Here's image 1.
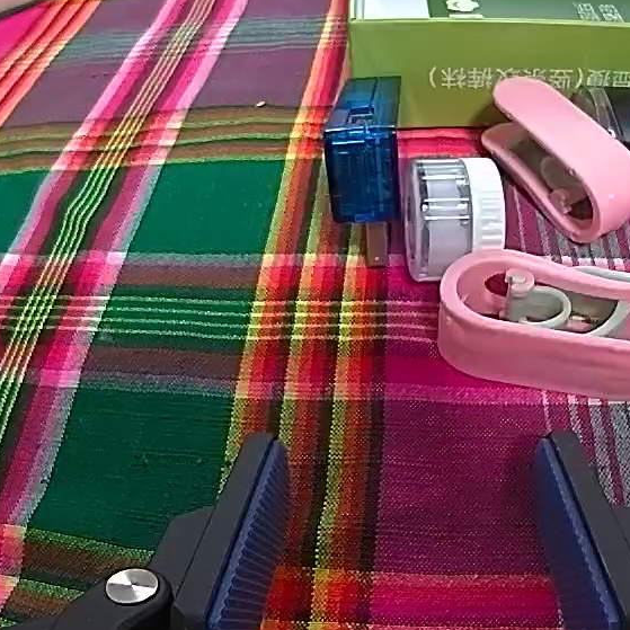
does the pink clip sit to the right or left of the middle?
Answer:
Right
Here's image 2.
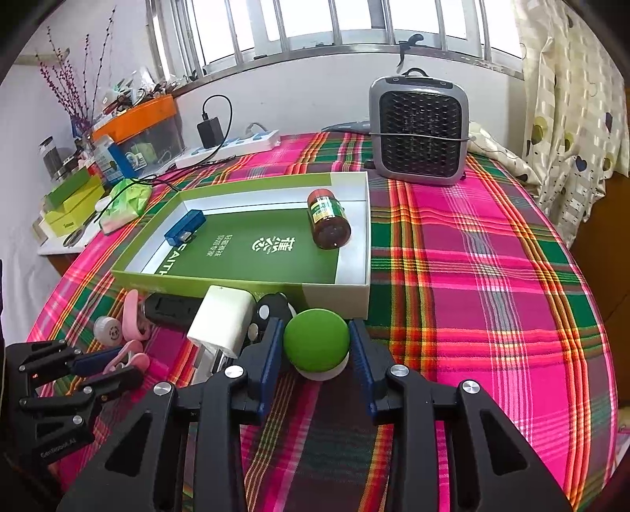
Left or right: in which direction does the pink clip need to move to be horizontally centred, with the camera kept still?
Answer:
Right
